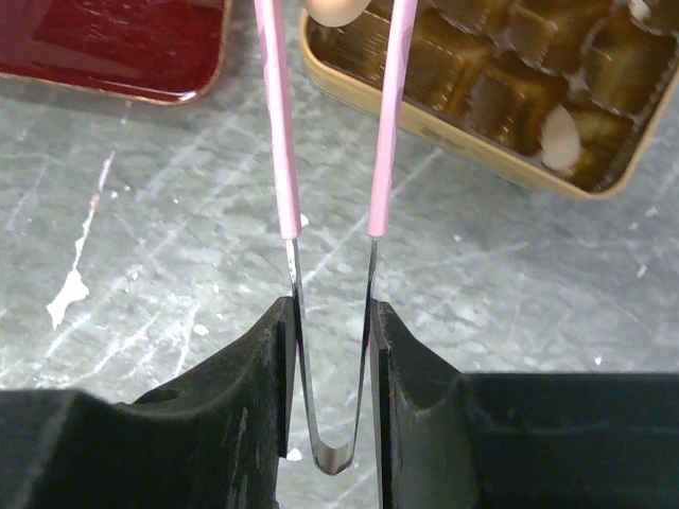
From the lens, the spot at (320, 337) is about 0.298 m away.
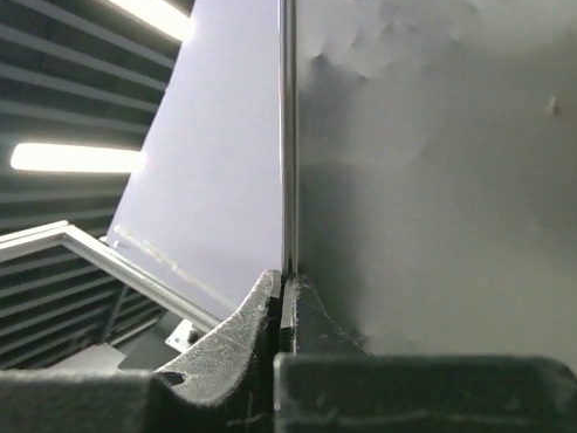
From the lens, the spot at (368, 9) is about 0.137 m away.
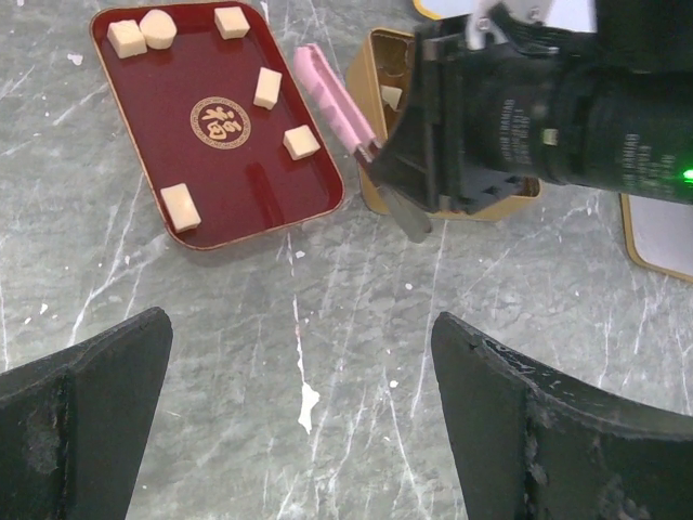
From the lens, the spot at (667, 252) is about 0.645 m away.
